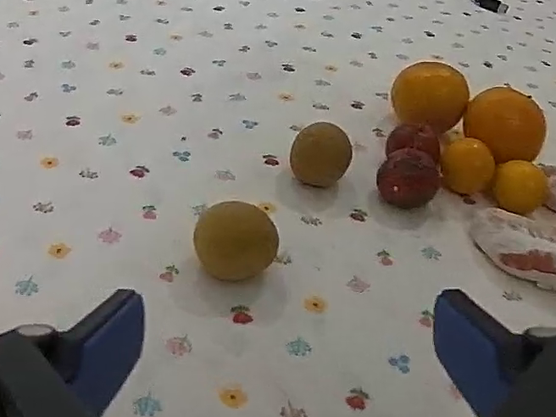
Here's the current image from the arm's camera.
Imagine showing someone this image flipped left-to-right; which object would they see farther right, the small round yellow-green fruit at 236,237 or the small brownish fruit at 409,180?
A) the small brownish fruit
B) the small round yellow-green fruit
B)
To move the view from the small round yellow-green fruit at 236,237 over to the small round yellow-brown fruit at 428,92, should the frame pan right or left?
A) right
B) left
A)
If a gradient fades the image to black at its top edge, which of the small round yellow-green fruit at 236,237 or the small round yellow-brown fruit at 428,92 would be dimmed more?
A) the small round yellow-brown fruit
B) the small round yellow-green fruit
A)
